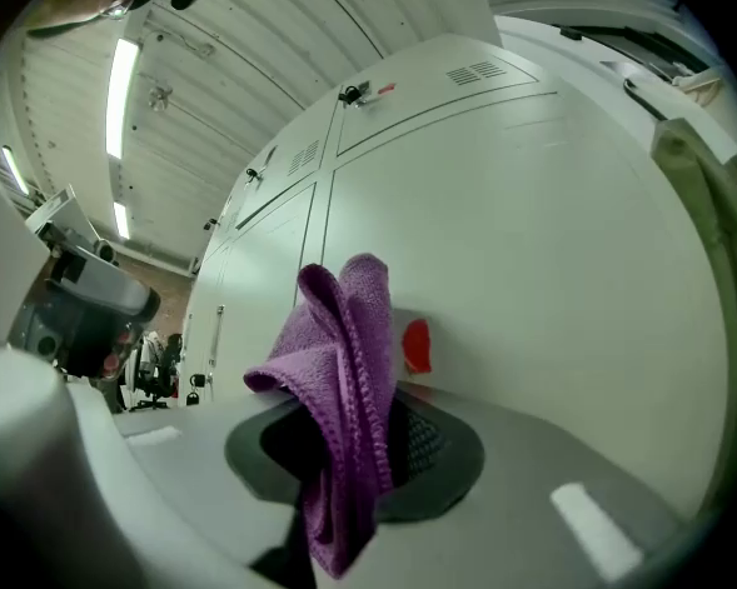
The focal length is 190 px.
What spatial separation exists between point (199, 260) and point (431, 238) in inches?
192.92

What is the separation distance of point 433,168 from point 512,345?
141 mm

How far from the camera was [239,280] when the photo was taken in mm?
271

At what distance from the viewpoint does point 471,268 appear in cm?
10.2

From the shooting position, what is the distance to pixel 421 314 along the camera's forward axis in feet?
0.36

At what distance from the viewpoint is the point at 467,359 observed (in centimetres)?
9.2

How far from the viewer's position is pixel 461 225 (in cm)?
11.1

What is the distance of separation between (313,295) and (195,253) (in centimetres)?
478.1

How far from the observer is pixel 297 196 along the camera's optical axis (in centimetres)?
24.0

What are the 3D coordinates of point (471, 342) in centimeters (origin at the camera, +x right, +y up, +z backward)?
(5.5, -2.6, -9.3)

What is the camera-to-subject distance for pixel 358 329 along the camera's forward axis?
8.2 cm

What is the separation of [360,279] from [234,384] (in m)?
0.25

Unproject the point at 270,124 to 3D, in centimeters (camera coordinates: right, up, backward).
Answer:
(-84.7, 148.9, -117.6)

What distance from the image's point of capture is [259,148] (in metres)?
1.38

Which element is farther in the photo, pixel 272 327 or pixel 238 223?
pixel 238 223

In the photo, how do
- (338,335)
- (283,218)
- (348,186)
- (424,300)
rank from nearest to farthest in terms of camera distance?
(338,335), (424,300), (348,186), (283,218)

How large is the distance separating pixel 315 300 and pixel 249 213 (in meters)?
0.39

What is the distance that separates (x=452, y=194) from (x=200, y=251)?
4672mm

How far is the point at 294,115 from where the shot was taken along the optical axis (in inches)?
44.92

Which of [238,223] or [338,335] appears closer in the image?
[338,335]

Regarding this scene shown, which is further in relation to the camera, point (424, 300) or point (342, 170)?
point (342, 170)

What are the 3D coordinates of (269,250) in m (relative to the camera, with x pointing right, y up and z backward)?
(-0.136, 0.060, -0.237)

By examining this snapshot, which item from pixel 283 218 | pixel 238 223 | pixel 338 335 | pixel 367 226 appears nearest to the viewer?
pixel 338 335
